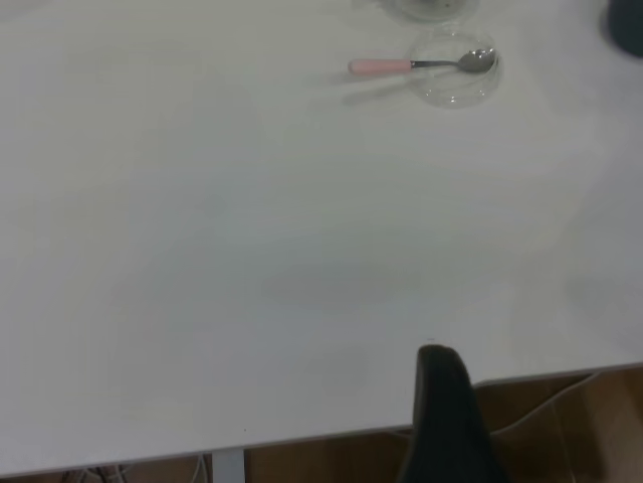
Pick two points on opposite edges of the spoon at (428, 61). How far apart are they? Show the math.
True size ≈ 13.5 cm
Opposite edges: (348, 63), (494, 60)
Size in pixels = √((494 − 348)² + (63 − 60)²) = 146 px
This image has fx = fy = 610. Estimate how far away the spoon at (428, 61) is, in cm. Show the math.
Depth = focal length × true size / size in pixels = 610 × 13.5 / 146 = 56.4 cm
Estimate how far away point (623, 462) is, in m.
1.15
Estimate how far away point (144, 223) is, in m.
0.53
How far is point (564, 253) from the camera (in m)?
0.50
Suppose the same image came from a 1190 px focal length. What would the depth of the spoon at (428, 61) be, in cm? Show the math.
Depth = focal length × true size / size in pixels = 1190 × 13.5 / 146 = 110.0 cm
